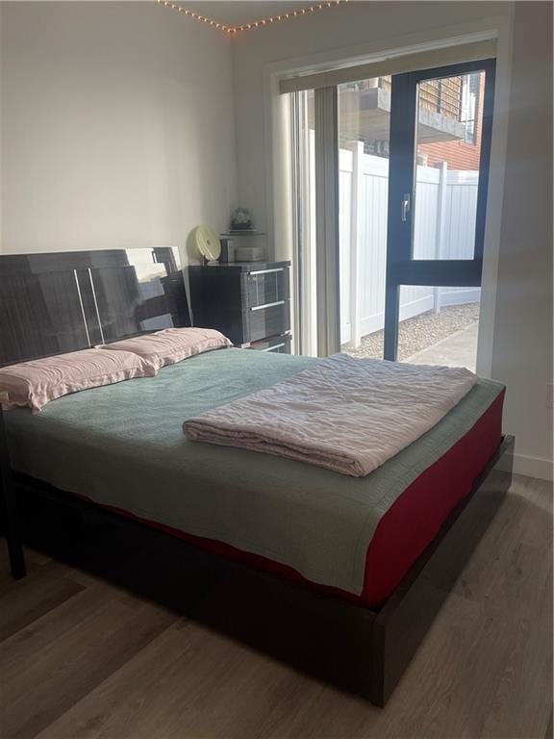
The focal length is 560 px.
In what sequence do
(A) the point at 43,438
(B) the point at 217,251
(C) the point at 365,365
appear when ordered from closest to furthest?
(A) the point at 43,438
(C) the point at 365,365
(B) the point at 217,251

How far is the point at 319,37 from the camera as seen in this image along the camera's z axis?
11.8ft

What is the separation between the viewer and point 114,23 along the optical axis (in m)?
3.18

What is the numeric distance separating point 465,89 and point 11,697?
3631mm

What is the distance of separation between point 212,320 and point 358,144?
5.26 ft

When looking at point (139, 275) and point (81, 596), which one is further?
point (139, 275)

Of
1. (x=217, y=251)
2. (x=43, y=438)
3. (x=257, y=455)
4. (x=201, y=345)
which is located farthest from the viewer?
(x=217, y=251)

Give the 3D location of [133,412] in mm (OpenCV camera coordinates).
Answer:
(-565, 168, 2217)

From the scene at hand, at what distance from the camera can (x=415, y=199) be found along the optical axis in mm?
3652

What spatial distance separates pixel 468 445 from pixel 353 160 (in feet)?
8.53

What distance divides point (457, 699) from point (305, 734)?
45 cm

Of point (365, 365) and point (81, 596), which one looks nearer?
point (81, 596)

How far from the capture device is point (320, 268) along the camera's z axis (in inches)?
163

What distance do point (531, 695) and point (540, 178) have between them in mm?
2275

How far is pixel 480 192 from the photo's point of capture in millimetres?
3389

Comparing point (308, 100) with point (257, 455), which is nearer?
point (257, 455)

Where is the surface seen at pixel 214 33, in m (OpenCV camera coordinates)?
(-0.42, -2.28, 3.83)

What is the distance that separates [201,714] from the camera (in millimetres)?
1554

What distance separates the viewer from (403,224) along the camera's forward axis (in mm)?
3688

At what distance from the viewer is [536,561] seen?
87.5 inches

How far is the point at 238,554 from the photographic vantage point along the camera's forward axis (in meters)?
1.74

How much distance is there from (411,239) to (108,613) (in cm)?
283

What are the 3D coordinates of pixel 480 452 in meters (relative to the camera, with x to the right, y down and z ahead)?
(0.84, 0.34, 2.33)
